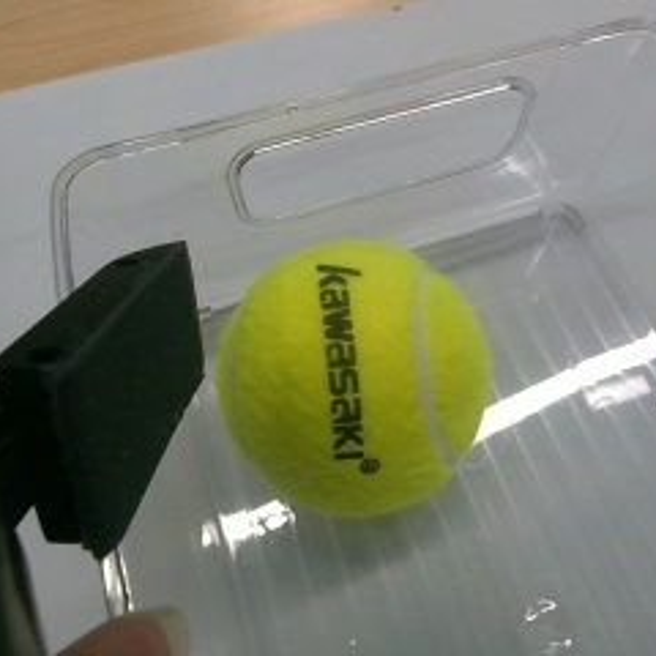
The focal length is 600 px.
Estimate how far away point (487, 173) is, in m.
0.223
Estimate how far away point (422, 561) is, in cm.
15.9
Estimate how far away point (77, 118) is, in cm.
23.8
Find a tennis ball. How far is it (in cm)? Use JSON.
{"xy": [353, 348], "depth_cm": 11.9}
